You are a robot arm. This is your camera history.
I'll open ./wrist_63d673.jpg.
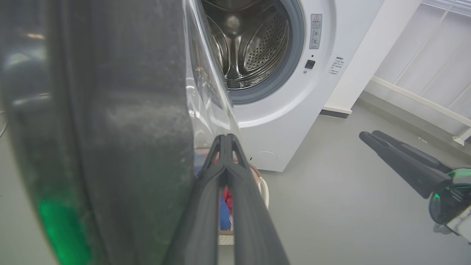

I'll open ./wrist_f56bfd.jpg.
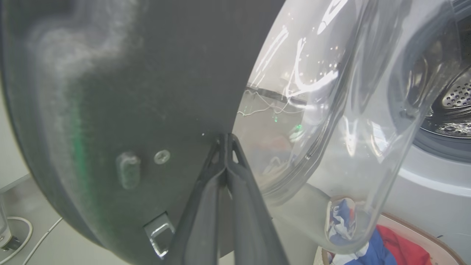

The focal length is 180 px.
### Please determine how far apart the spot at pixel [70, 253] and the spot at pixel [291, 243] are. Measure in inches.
25.4 inches

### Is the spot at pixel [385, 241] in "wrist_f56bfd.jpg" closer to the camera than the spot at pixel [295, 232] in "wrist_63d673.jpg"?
yes

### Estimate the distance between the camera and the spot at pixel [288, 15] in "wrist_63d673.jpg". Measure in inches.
16.5 inches

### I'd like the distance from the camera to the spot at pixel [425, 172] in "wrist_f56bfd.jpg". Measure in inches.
16.0 inches

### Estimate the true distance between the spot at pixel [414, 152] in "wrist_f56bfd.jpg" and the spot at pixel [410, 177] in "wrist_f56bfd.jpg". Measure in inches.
2.6 inches

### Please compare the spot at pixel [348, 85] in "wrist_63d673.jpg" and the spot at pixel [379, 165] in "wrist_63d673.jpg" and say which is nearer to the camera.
the spot at pixel [379, 165] in "wrist_63d673.jpg"

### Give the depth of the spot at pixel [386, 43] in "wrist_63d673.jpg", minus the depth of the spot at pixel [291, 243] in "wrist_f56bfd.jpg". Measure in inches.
19.5 inches

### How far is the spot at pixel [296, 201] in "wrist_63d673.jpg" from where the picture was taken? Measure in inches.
27.9 inches

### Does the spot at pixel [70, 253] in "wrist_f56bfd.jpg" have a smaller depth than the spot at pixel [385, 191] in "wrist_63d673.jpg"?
yes

